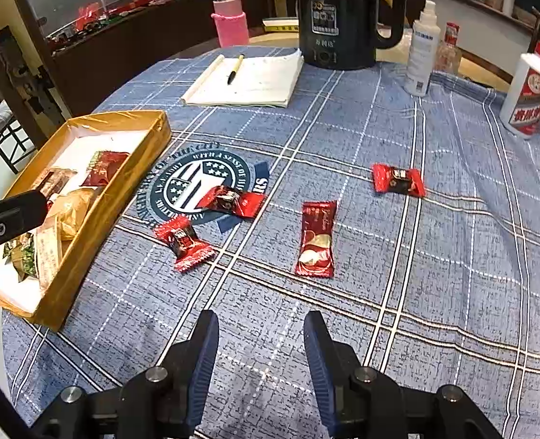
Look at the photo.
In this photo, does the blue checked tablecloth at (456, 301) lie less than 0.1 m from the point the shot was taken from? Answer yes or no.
No.
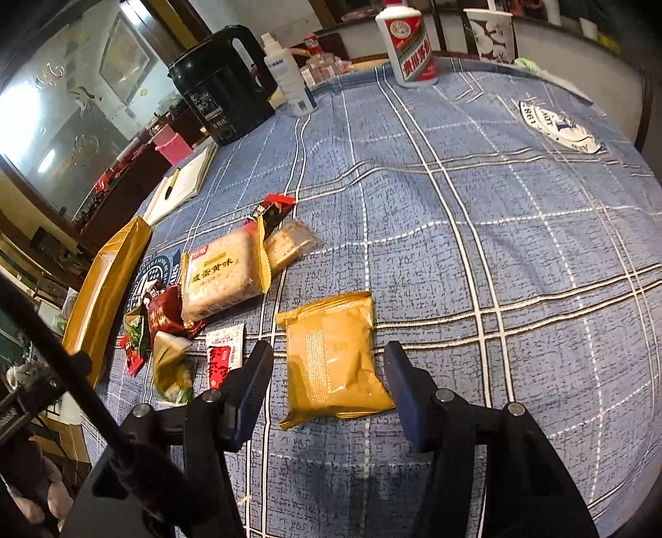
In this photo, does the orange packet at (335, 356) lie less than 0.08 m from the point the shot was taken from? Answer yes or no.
No.
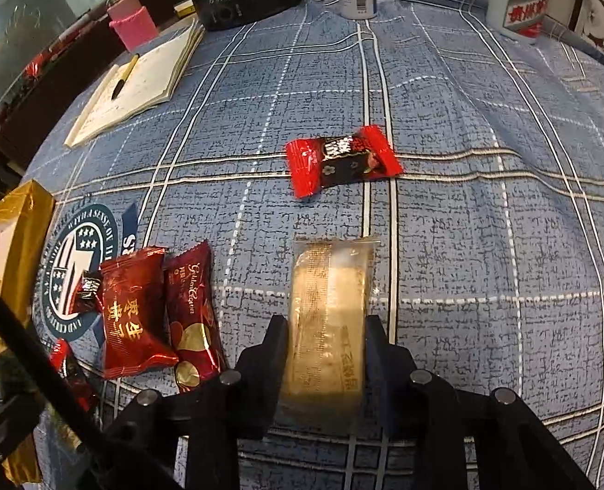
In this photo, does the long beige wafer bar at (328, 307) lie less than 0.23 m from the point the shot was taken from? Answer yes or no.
Yes.
